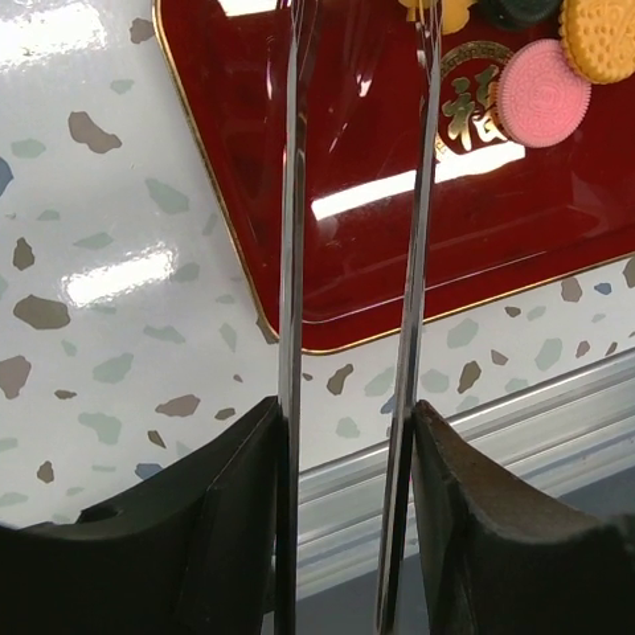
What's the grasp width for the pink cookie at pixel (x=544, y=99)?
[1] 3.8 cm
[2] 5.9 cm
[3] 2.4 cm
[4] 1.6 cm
1
